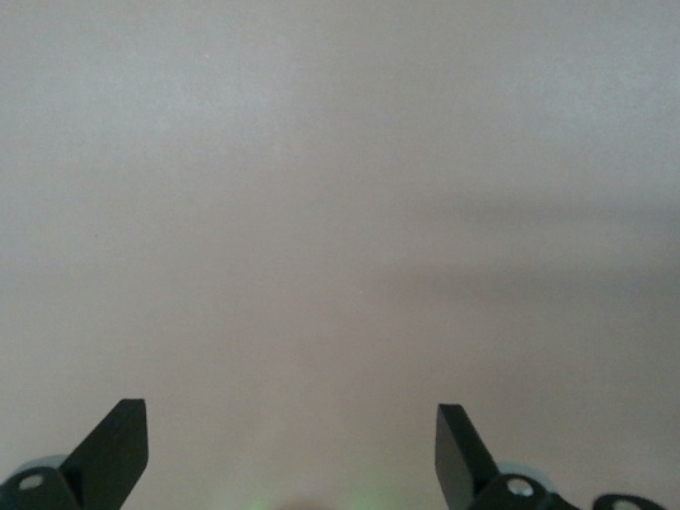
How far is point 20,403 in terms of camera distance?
0.681 metres

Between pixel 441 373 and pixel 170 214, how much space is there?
409mm

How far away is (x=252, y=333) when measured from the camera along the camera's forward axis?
65.2 centimetres

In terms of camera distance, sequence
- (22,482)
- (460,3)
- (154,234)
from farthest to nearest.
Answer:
(154,234), (460,3), (22,482)

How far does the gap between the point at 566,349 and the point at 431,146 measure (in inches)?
12.47

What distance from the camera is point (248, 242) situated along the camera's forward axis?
62.5cm

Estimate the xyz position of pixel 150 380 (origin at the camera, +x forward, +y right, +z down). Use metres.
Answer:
(0.670, -0.261, 0.173)

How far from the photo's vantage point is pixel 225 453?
693 millimetres

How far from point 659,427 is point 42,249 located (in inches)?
33.51

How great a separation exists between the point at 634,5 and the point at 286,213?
1.527 feet

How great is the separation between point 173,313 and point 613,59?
622 millimetres

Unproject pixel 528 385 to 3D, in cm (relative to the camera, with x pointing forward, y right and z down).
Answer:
(66.2, 24.8, 17.3)

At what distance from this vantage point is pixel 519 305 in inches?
25.13

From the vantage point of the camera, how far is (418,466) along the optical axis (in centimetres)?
69.1

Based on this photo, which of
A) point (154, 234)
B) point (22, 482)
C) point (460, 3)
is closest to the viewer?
point (22, 482)

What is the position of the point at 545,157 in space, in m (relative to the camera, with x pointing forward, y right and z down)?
(0.598, 0.248, -0.118)

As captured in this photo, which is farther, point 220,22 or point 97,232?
point 97,232

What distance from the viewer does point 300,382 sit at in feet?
2.187

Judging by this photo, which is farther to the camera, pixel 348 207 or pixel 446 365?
pixel 446 365

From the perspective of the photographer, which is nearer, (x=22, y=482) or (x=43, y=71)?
(x=22, y=482)

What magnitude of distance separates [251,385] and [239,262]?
0.566ft

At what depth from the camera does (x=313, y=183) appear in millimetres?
609

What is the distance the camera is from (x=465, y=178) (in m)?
0.605
